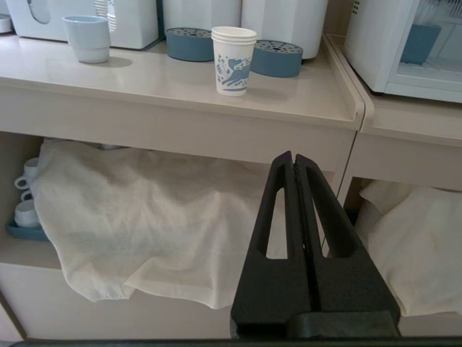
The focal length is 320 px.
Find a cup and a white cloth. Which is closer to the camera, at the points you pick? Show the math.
Cup: at (87, 29), depth ≈ 57.1 cm
White cloth: at (147, 212), depth ≈ 77.9 cm
Comparison: 57.1 < 77.9
Answer: cup
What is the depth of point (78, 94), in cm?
51.0
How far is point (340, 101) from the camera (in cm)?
57.8
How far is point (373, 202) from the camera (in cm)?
80.3
